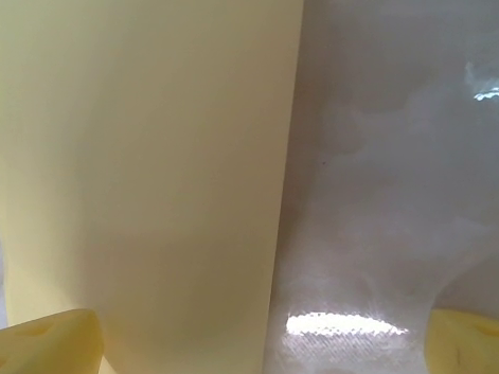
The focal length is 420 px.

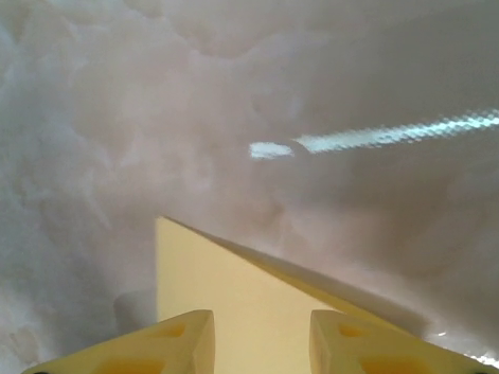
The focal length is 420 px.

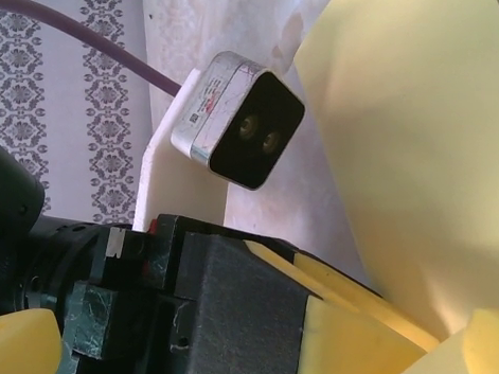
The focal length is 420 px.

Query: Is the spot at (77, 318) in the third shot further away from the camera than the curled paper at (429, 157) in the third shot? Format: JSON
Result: {"answer": false}
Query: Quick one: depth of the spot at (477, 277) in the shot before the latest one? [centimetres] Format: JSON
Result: {"answer_cm": 8.8}
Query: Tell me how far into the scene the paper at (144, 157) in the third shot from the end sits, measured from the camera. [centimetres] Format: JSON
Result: {"answer_cm": 9.8}
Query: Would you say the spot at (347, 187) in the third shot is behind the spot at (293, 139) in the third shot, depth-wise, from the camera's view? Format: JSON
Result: {"answer": false}
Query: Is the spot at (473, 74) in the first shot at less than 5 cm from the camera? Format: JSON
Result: {"answer": false}
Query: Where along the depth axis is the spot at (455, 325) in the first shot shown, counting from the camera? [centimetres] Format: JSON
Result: {"answer_cm": 8.1}
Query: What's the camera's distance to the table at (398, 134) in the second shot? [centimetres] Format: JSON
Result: {"answer_cm": 9.0}
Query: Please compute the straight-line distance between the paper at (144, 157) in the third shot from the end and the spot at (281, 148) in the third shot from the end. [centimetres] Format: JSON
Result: {"answer_cm": 3.3}
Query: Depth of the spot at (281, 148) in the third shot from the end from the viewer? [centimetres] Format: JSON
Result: {"answer_cm": 9.1}
